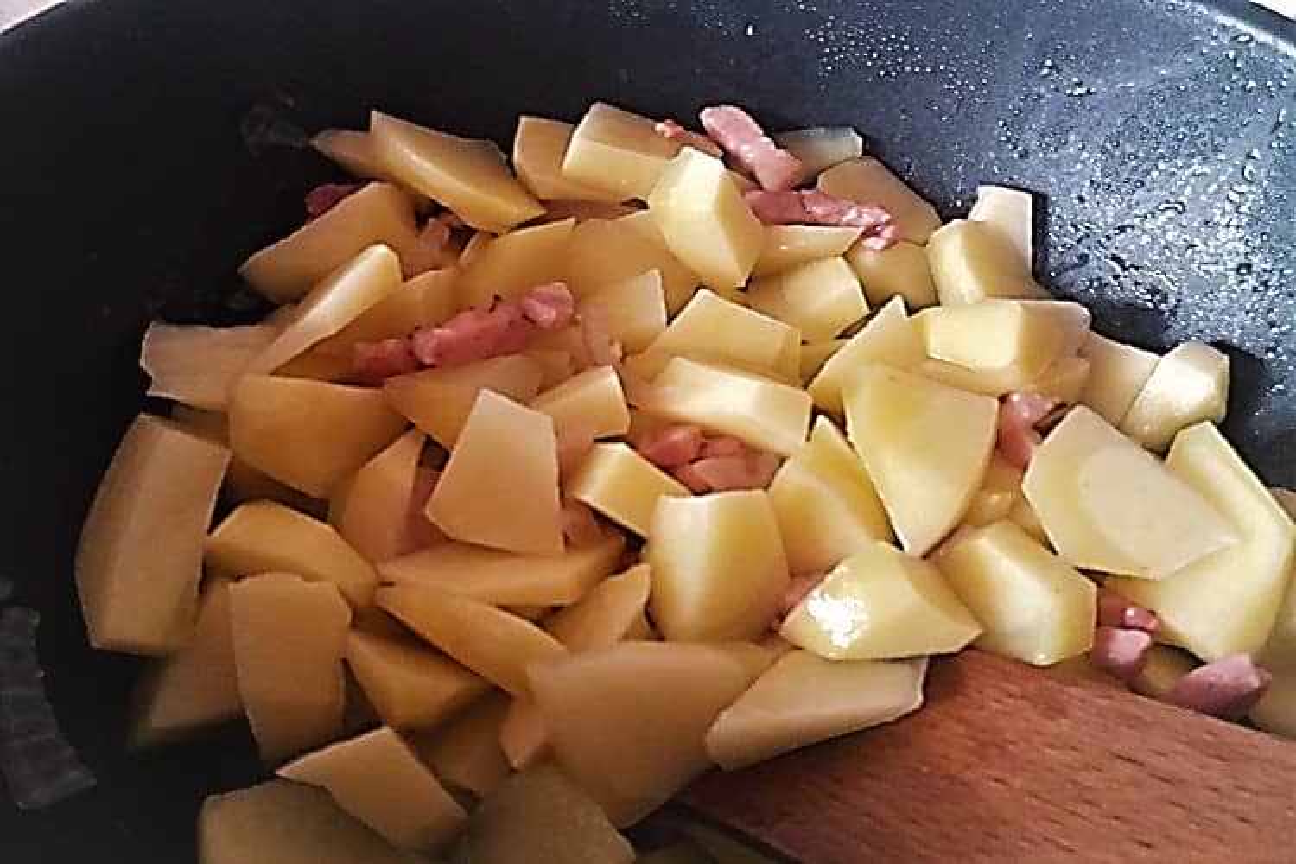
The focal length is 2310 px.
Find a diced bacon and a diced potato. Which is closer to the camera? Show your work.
Diced bacon: pixel (752, 147), depth ≈ 45.9 cm
Diced potato: pixel (508, 572), depth ≈ 40.7 cm
Depths: 40.7 < 45.9
Closer to the camera: diced potato
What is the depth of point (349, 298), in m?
0.423
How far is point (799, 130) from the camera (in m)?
0.470
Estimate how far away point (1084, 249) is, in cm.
46.2
